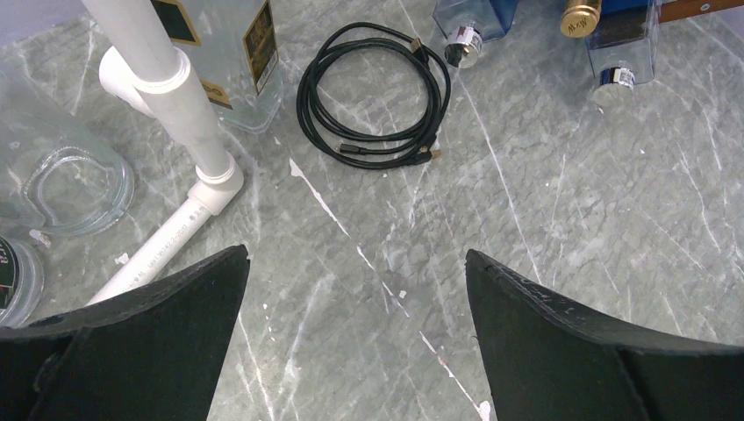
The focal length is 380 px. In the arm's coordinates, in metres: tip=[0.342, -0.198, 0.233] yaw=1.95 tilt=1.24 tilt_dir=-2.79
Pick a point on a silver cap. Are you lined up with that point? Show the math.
Silver cap: at (463, 47)
Going straight down, the gripper lands at: (340, 312)
Offset right in the image ≈ 0.103 m
Offset up in the image ≈ 0.235 m
Image right, in the arm's axes = (cos(yaw), sin(yaw)) = (cos(1.95), sin(1.95)) = (-0.370, 0.929)
Image up, in the arm's axes = (-sin(yaw), cos(yaw)) = (-0.929, -0.370)
Move = offset right × image right + offset up × image up = 0.103 × (-0.370, 0.929) + 0.235 × (-0.929, -0.370) = (-0.256, 0.009) m
New position = tip + move = (0.342, -0.198) + (-0.256, 0.009) = (0.086, -0.189) m
Distance to move = √((-0.256)² + 0.009²) = 0.256 m
Lined up (within 0.02 m)? 0.256 ≥ 0.02, so no
